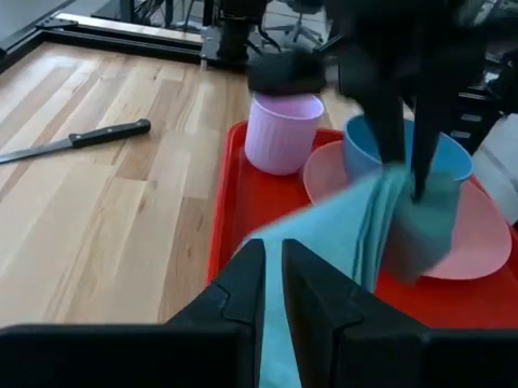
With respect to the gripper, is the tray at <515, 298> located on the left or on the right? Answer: Right, judging by the image.
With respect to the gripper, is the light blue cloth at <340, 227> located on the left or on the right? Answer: Right, judging by the image.
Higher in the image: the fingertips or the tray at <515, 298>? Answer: In the image, the fingertips appear higher than the tray at <515, 298>.
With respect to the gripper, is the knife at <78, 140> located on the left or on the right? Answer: Left, judging by the image.
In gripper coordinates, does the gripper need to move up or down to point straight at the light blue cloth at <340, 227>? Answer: The gripper should go down.
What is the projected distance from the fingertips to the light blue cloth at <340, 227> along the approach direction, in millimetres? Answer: That'd be 83 millimetres.
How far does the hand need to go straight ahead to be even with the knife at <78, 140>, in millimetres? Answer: 339 millimetres in the pointing direction.
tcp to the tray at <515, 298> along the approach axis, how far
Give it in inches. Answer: Roughly 8.2 inches ahead of the tips.
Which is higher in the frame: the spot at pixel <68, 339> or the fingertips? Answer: In the frame, the fingertips appear higher than the spot at pixel <68, 339>.
